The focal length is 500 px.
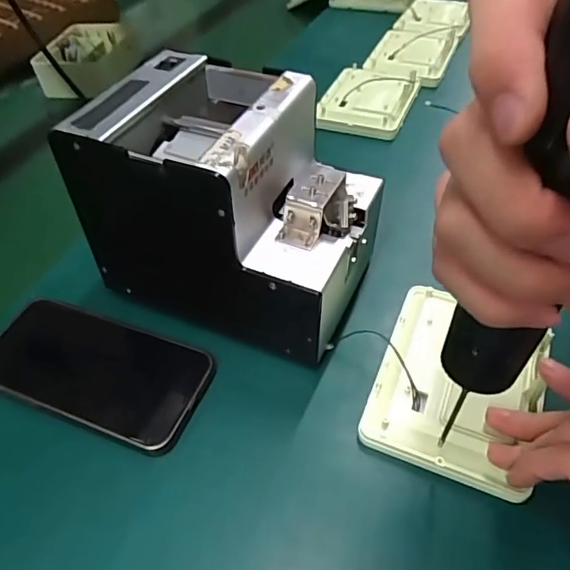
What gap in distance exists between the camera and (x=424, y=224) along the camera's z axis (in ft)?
1.480

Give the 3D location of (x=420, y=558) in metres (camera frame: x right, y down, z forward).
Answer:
(0.073, 0.148, 0.271)

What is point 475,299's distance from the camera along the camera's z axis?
0.581ft

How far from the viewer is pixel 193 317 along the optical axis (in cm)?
37.2

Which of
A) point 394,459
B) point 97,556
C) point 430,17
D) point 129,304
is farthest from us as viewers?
point 430,17

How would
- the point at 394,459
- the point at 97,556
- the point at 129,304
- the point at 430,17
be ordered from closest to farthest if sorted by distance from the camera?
the point at 97,556 < the point at 394,459 < the point at 129,304 < the point at 430,17

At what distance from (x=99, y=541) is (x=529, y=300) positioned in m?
0.251

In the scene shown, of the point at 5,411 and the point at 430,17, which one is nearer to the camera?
the point at 5,411

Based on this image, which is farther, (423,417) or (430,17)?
(430,17)

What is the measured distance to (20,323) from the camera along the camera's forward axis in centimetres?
36.1

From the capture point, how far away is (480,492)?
0.287 meters

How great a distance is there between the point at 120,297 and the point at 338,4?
2.200 ft

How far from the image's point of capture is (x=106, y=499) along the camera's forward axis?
28.5 centimetres

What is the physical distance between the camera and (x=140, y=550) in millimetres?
266

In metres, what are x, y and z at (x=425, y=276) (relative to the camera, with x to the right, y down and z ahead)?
(0.114, -0.007, 0.411)

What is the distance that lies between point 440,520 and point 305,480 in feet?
0.256

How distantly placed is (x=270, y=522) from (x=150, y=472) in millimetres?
78

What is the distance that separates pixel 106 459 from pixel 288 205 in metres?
0.194

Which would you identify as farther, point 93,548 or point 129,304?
point 129,304

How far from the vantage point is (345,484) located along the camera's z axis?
0.294 m

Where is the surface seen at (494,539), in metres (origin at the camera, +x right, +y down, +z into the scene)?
(0.113, 0.138, 0.273)

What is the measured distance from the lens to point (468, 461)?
0.289m

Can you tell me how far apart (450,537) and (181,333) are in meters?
0.217
